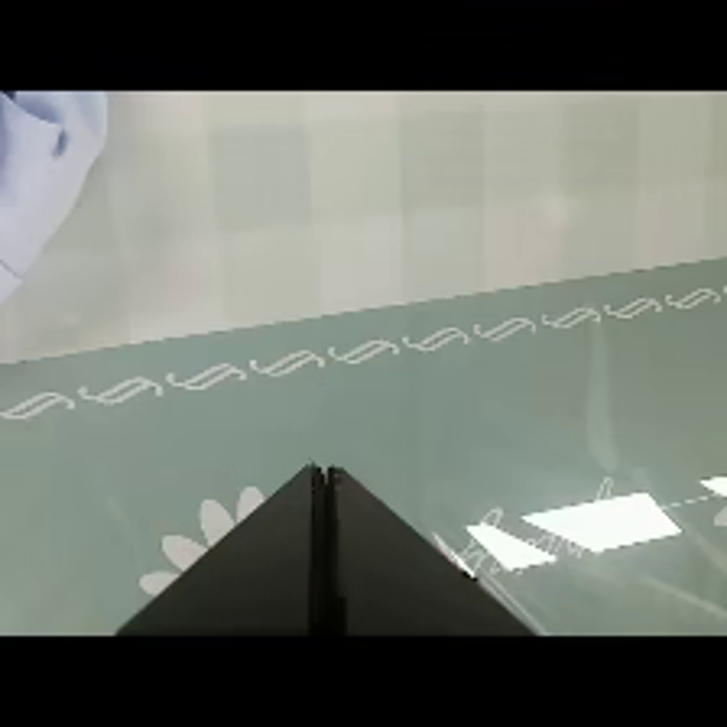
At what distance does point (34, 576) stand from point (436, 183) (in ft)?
0.767

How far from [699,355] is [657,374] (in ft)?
0.085

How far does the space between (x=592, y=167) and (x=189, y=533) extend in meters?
0.241

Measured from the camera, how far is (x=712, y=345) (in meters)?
0.397

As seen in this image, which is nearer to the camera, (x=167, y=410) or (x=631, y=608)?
(x=167, y=410)

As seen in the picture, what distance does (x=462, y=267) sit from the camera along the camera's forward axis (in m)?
0.343

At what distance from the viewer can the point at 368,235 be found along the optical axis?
12.81 inches

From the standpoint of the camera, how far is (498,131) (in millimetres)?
331

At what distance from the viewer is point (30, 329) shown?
29.5 centimetres

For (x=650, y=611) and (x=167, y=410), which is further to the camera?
(x=650, y=611)

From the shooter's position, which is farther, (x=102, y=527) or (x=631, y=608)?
(x=631, y=608)

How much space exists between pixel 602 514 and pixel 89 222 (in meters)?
0.286

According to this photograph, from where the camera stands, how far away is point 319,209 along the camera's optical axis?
1.037 ft

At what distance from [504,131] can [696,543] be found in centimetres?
25.2

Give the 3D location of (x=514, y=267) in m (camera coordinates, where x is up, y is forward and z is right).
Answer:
(0.049, 0.350, 0.079)

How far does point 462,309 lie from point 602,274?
0.073 m

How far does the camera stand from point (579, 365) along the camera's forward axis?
375 mm

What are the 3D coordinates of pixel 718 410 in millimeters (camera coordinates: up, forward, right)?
(-18, 409, 200)

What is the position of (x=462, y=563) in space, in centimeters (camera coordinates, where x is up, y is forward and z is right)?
(-9.2, 38.4, 6.1)

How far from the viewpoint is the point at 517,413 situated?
0.371 metres

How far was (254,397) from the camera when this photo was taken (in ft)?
1.080
